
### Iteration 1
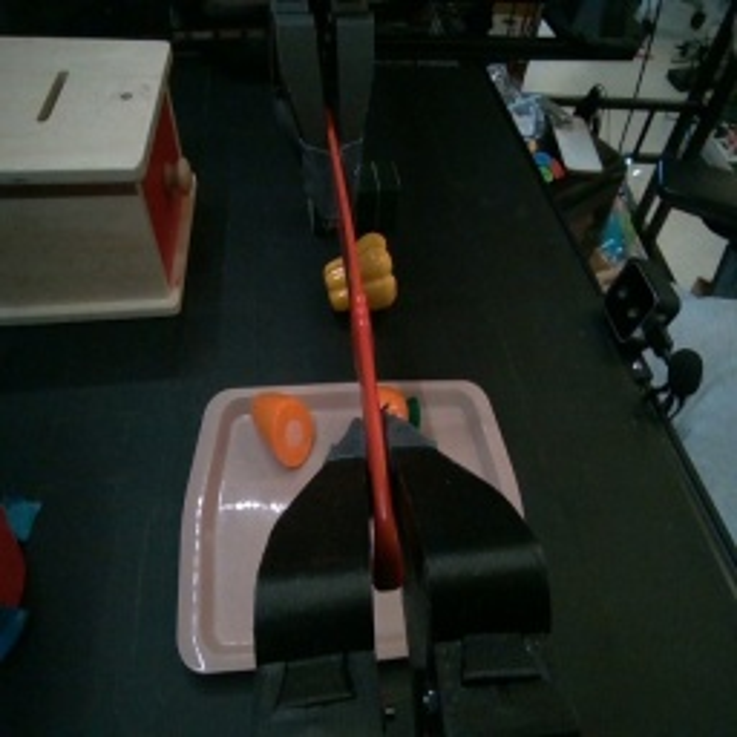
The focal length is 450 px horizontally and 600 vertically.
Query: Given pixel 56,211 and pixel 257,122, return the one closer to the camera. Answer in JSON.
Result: {"estimate": "pixel 56,211"}

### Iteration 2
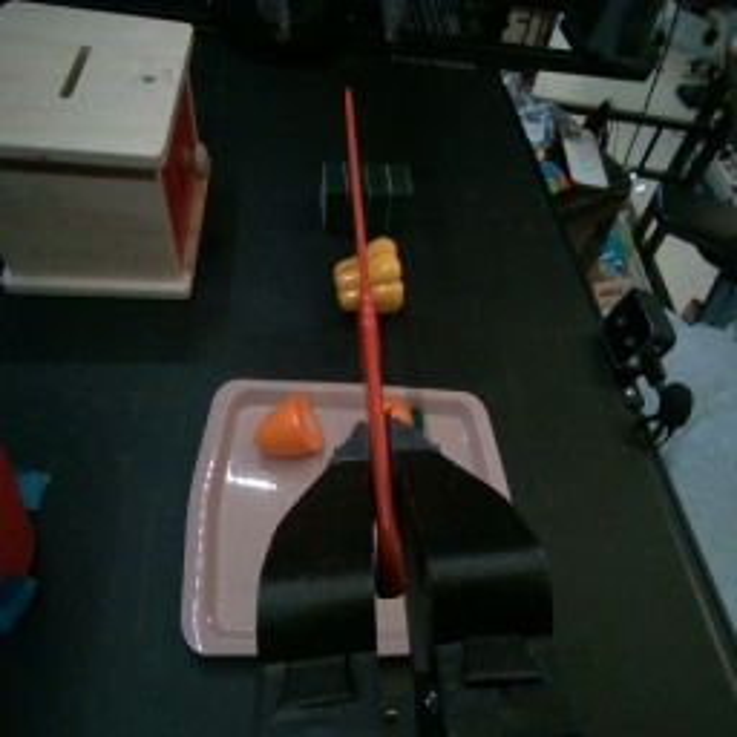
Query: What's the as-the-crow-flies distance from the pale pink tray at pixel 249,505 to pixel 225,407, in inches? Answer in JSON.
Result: {"estimate_in": 2.3}
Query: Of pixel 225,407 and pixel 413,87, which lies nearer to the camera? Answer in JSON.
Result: {"estimate": "pixel 225,407"}
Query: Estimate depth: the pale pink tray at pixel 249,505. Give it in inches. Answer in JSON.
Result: {"estimate_in": 12.2}

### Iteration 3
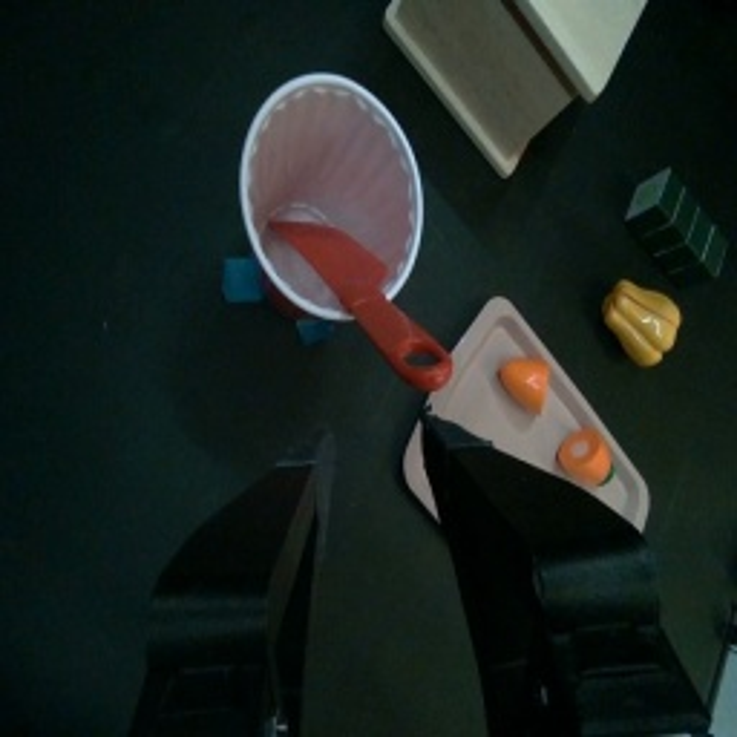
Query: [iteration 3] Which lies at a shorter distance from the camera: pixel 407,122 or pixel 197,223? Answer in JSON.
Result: {"estimate": "pixel 197,223"}
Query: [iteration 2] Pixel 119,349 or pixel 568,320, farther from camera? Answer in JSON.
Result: {"estimate": "pixel 568,320"}
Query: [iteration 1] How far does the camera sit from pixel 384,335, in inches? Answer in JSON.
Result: {"estimate_in": 15.5}
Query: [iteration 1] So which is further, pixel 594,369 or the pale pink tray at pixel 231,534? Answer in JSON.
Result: {"estimate": "pixel 594,369"}
